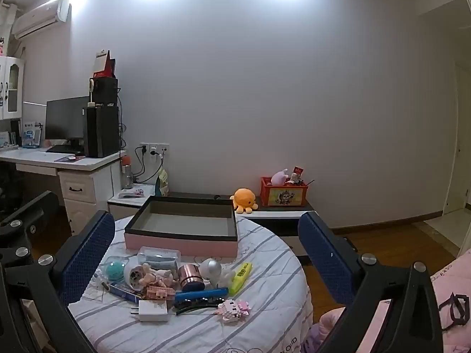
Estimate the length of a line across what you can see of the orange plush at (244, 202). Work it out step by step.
Actual span ≈ 17.9 cm
Endpoints: (239, 188), (248, 213)
Apparent span = √((248 - 239)² + (213 - 188)²) = 27 px
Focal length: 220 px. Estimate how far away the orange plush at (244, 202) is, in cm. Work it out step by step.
Distance from the camera = focal length × actual span / apparent span = 220 × 17.9 / 27 = 145.9 cm
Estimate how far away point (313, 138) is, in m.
1.590
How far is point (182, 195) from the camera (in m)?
1.700
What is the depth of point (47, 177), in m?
1.947
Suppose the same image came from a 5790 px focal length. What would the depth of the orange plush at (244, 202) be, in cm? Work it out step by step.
Distance from the camera = focal length × actual span / apparent span = 5790 × 17.9 / 27 = 3838.6 cm
